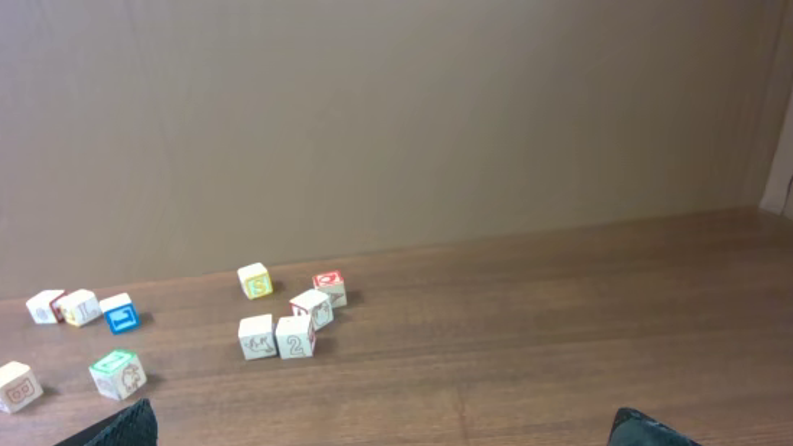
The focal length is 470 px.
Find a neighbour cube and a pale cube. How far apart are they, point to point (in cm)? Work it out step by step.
Neighbour cube: pixel (119, 374), depth ~ 40.7 cm
Pale cube: pixel (295, 334), depth ~ 43.2 cm
Difference across the image ~ 15.4 cm
Depth difference = 43.2 - 40.7 = 2.5 cm
Straight-line distance = sqrt(difference across the image**2 + depth difference**2) = sqrt(15.4**2 + 2.5**2) = 15.6 cm
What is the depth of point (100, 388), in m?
0.419
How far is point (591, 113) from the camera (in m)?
0.591
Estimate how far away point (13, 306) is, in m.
0.614
